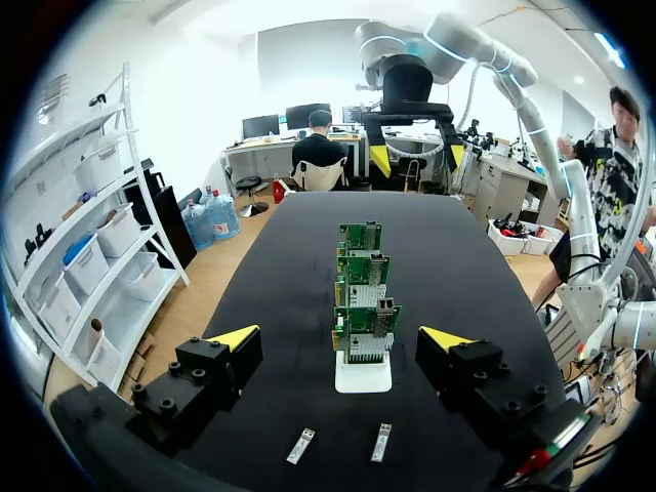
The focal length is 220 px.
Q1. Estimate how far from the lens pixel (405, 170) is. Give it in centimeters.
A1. 213.4cm

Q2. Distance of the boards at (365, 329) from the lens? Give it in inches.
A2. 8.5in

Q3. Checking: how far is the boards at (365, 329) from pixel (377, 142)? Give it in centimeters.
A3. 22.0cm

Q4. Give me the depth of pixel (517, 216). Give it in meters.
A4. 1.591m

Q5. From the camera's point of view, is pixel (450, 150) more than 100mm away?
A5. yes

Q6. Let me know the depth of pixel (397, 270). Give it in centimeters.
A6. 45.5cm

